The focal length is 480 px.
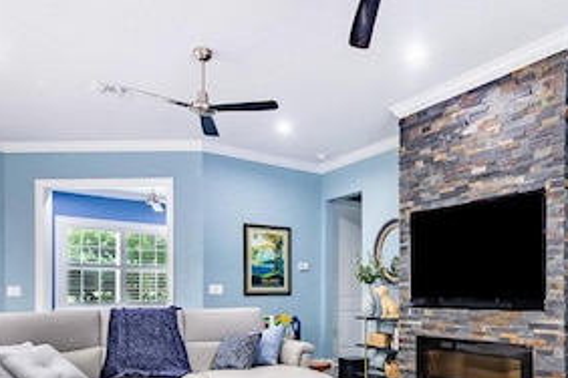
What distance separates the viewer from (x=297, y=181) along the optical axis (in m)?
6.91

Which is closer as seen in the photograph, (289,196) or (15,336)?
(15,336)

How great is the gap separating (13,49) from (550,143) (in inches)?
157

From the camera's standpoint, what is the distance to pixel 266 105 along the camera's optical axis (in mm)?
3897

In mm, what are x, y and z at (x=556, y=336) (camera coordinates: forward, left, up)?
(3022, -1968, -1050)

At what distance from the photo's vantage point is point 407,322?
4352 millimetres

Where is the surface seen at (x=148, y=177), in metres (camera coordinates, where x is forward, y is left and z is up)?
(6.34, 1.52, 0.04)

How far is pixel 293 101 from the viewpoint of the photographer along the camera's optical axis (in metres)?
4.88

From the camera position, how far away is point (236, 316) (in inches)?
181

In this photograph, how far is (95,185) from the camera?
6441mm

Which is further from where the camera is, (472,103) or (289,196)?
(289,196)

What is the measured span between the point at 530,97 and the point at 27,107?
462 centimetres

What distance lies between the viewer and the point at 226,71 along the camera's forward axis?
4.34 metres

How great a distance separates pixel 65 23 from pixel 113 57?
0.50 meters

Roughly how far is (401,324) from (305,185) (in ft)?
9.74

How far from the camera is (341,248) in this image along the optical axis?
6905 millimetres

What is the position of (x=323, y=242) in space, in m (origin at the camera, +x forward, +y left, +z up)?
(6.88, -0.62, -0.80)

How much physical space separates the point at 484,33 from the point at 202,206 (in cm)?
388

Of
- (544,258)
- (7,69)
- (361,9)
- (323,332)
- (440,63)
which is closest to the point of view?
(361,9)

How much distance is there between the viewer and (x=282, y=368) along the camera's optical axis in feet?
12.8

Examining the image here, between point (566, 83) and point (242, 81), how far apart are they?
103 inches

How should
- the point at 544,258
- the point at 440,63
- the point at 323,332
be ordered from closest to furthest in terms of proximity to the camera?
the point at 544,258 < the point at 440,63 < the point at 323,332

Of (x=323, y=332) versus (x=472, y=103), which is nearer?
(x=472, y=103)
